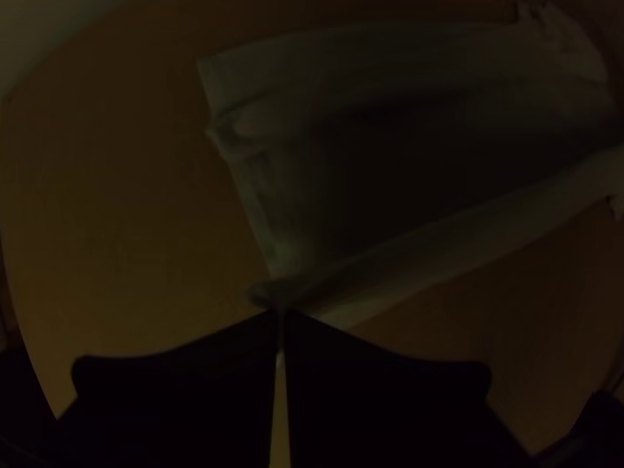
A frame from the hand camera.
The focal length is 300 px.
If I'm looking through this camera, how far away is pixel (x=221, y=258), in cm? Answer in JSON. Answer: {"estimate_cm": 21}
Please report the distance between the lens and pixel (x=280, y=25). (in cm) Answer in JSON. Answer: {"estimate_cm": 24}
What's the range from the camera to pixel (x=167, y=172), in cm? Answer in JSON. Answer: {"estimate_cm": 22}
how far away is pixel (x=33, y=137) from pixel (x=167, y=172)
(in cm) Answer in JSON. Answer: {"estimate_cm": 21}
